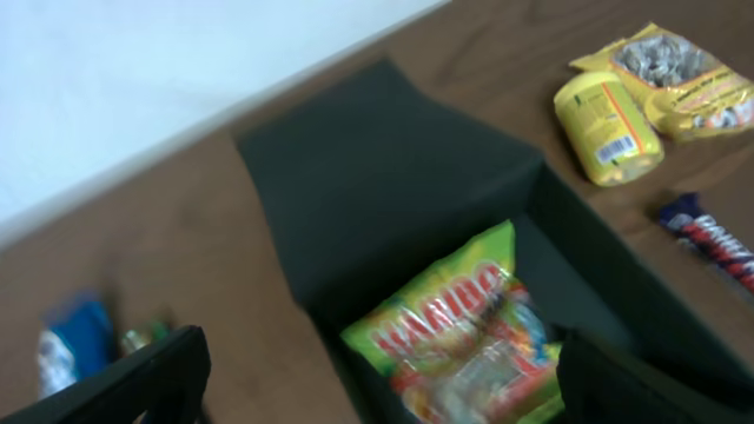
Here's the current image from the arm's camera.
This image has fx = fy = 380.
What's the lateral misalignment of the candy bag near [692, 95] relative to the jaws?
(1) 11 inches right
(2) 11 inches left
Answer: (1) 11 inches right
Which direction, left or right, aligns the end effector with the container near [616, 143]?
(1) right
(2) left
Answer: (1) right
Camera-to-candy bag near [692, 95] range?
(1) 26 inches
(2) 13 inches
Answer: (2) 13 inches
